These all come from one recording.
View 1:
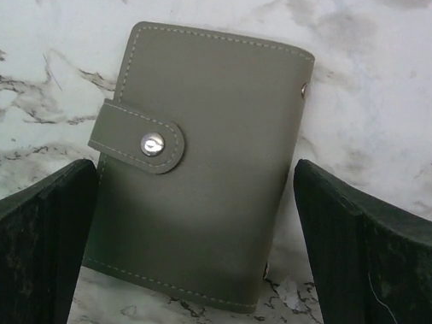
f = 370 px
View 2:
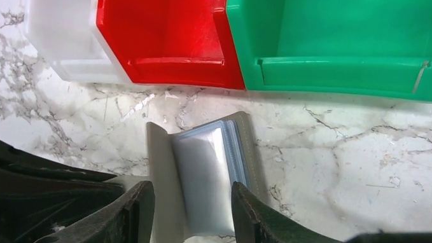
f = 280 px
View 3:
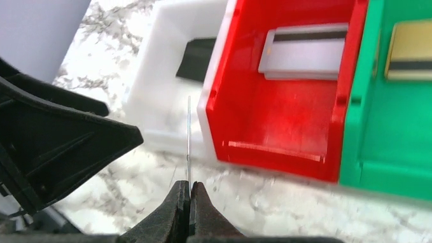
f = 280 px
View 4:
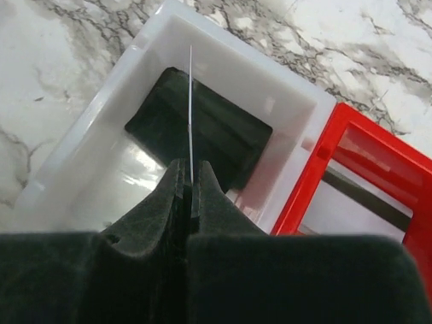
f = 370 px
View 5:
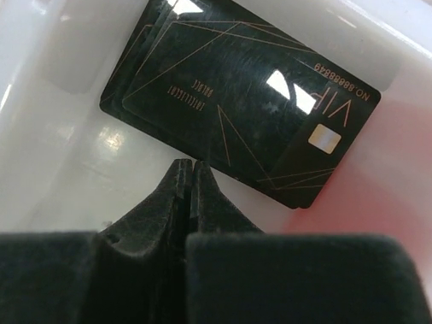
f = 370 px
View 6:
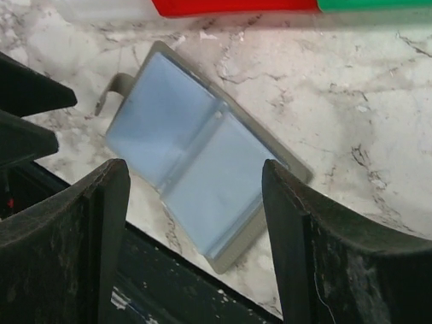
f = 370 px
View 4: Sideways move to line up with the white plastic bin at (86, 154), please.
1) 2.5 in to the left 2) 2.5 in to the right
1
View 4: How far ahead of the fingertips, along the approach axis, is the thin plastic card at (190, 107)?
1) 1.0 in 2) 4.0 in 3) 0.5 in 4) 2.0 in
2
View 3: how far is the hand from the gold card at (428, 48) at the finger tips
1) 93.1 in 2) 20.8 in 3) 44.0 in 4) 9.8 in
4
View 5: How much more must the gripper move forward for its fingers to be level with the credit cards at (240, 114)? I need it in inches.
0.4 in.
